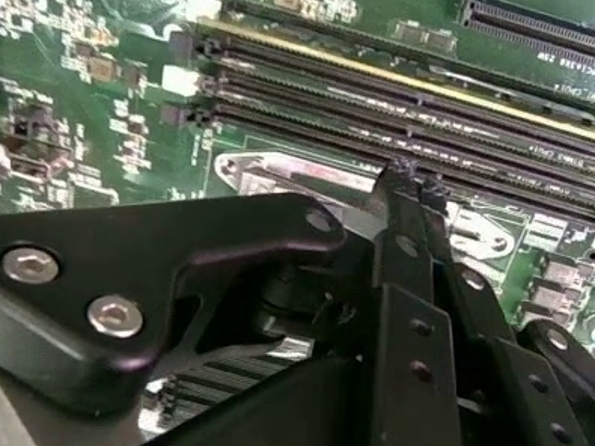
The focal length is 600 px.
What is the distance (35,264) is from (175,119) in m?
0.11

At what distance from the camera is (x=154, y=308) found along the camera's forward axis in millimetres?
77

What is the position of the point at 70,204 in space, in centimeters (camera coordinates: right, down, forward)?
(-8.0, -0.6, 22.1)

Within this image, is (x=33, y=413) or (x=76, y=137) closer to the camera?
(x=33, y=413)

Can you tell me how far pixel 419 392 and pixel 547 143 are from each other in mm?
126

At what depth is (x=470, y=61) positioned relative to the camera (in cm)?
17.3

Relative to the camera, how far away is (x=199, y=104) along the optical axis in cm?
18.3

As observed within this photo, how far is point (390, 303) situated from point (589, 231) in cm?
12.7

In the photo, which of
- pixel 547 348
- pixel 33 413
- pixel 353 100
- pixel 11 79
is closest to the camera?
pixel 33 413

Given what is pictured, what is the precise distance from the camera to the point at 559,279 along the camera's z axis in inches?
7.48

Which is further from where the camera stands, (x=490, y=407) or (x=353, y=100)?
(x=353, y=100)

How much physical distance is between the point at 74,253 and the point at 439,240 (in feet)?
0.26

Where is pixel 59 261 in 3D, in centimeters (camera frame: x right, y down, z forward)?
(-3.0, 0.5, 7.8)

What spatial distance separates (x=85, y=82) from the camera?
0.20m

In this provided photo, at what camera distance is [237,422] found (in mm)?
70

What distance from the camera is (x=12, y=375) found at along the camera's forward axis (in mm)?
73

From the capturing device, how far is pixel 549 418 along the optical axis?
0.08 meters

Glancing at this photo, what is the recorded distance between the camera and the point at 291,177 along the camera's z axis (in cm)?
19.8

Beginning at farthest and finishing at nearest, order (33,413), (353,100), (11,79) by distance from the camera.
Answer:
(11,79) > (353,100) > (33,413)

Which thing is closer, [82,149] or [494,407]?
[494,407]

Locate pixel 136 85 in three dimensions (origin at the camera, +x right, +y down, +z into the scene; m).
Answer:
(-0.050, -0.043, 0.196)

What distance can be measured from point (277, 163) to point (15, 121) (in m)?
0.08
